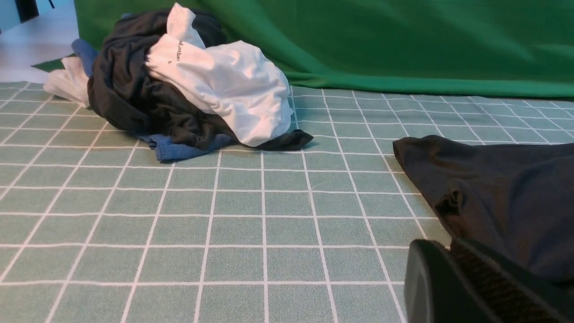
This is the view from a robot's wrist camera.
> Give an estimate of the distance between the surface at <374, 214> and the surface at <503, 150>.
0.213 metres.
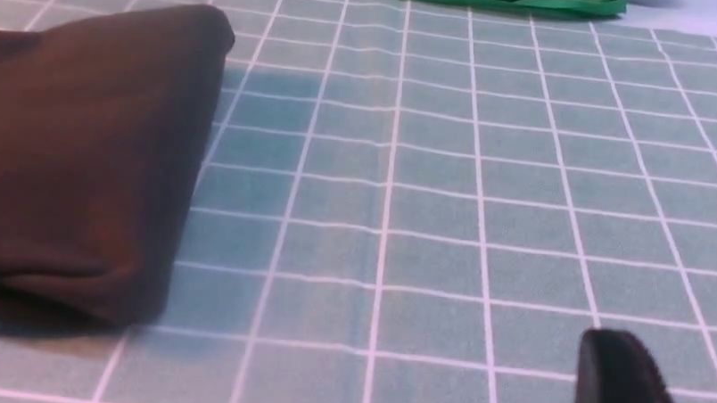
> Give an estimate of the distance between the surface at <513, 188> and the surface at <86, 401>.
0.234 metres.
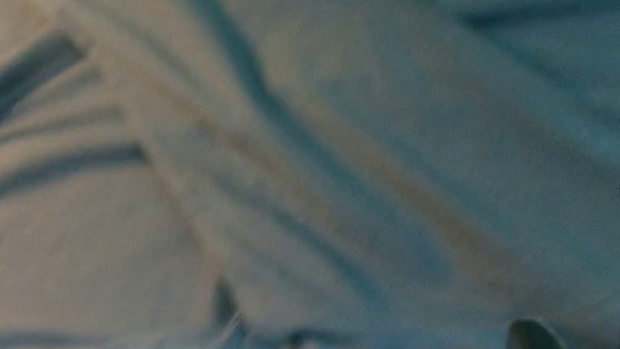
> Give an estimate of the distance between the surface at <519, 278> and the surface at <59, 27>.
0.323 metres.
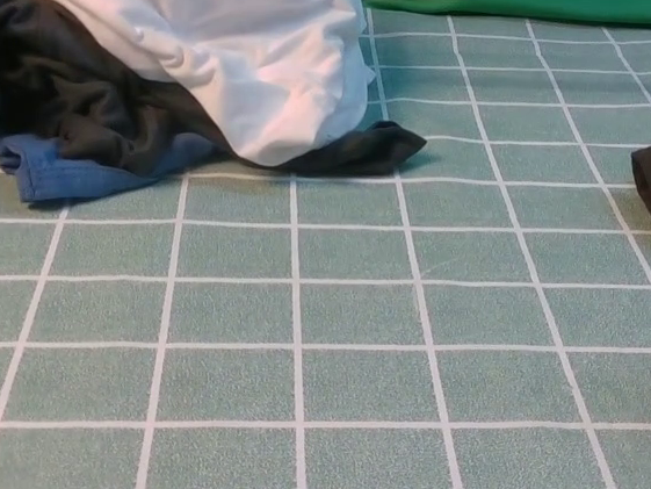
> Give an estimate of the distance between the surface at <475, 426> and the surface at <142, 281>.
0.139 metres.
